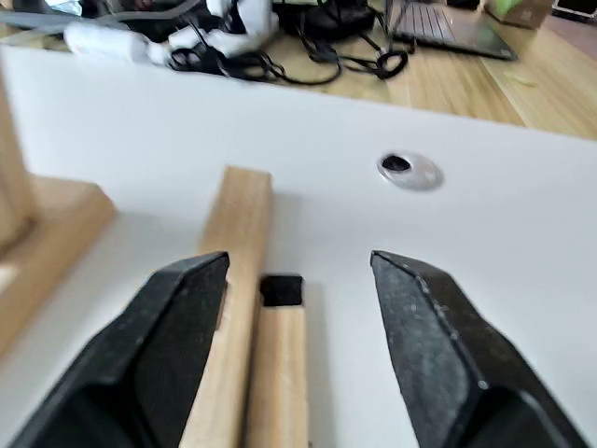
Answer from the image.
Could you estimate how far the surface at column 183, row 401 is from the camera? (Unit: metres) The depth is 0.069 m.
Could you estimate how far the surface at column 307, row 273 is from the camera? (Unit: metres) The depth is 0.173 m.
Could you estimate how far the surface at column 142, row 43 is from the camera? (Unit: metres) The depth is 0.347 m.
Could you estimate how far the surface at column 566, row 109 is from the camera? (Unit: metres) The depth is 0.392 m.
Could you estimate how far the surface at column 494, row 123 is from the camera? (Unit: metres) The depth is 0.319 m.
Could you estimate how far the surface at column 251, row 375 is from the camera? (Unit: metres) The depth is 0.123 m.
